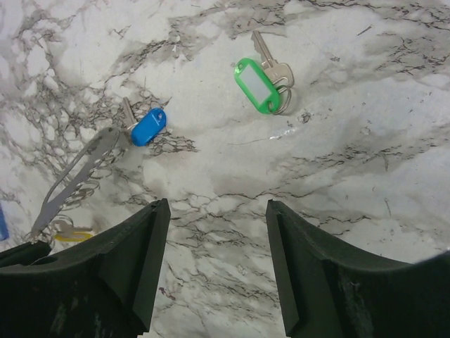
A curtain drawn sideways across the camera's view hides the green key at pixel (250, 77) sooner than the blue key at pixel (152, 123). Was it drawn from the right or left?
Right.
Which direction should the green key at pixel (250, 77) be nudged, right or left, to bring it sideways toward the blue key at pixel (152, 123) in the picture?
Left.
